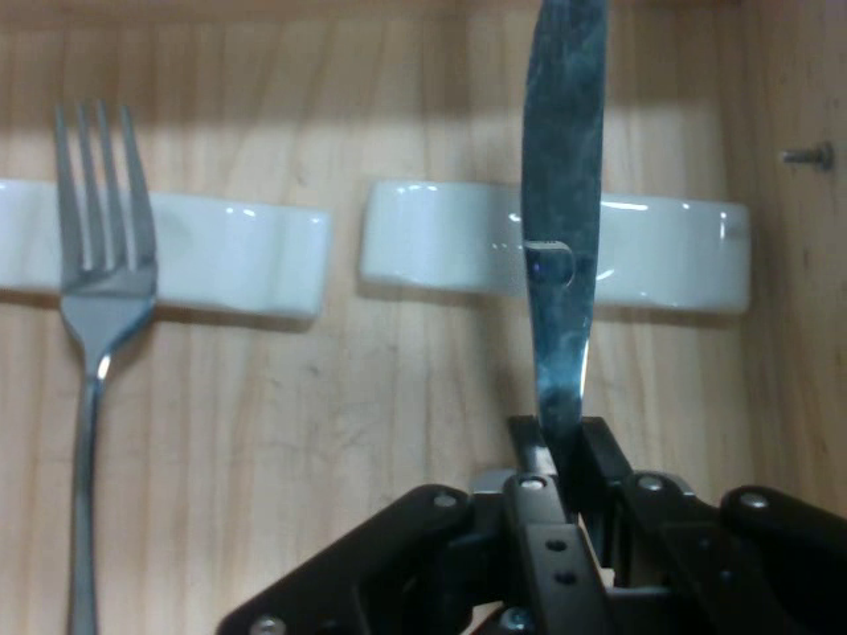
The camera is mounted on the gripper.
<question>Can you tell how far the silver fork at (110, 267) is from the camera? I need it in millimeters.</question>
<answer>approximately 236 mm</answer>
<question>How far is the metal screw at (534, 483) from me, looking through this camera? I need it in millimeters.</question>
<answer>approximately 140 mm</answer>
